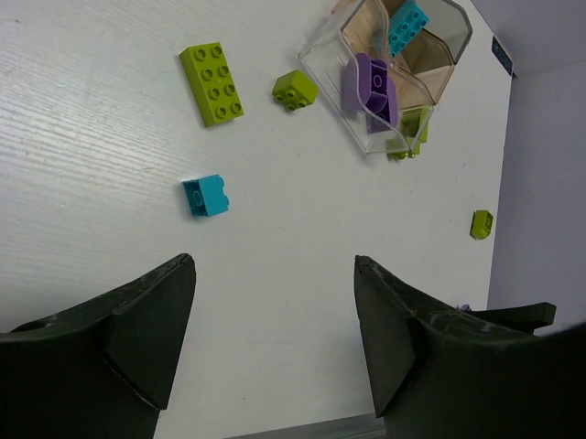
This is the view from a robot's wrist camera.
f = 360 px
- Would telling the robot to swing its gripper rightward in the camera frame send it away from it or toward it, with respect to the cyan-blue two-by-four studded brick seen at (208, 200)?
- Away from it
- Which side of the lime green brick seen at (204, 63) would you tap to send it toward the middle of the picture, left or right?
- Left
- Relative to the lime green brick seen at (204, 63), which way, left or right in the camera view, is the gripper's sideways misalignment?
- Right
